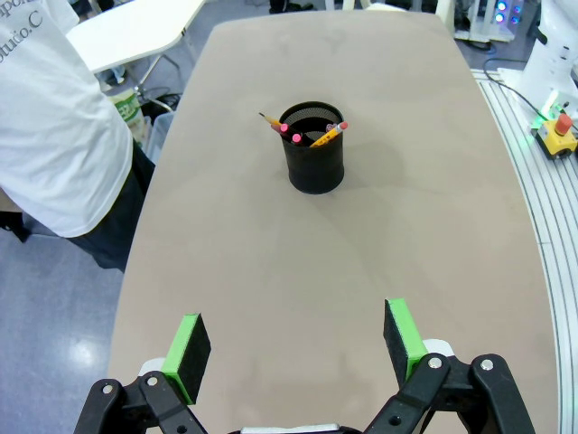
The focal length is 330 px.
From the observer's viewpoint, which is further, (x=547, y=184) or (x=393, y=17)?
(x=393, y=17)

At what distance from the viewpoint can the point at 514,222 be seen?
0.399m

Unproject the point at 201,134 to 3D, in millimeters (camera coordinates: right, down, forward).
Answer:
(-162, -160, 556)

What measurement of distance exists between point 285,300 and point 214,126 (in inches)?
13.46

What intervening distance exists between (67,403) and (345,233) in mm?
1728

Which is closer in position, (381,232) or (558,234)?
(381,232)

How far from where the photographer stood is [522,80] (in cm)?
64.6

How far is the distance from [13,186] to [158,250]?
1.039ft

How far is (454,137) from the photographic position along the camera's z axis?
48.2 cm

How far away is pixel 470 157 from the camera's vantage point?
0.460 m

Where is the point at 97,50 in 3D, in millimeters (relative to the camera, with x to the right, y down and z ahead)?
(-662, -592, 867)

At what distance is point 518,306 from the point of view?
1.133 feet

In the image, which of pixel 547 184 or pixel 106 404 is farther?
pixel 547 184

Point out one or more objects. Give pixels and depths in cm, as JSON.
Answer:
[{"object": "pen holder", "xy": [315, 152], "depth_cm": 38.8}]

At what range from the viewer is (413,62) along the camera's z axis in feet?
1.914

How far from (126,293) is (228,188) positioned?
220mm

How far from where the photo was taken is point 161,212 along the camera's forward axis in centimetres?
48.8

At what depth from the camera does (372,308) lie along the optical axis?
37.8 cm
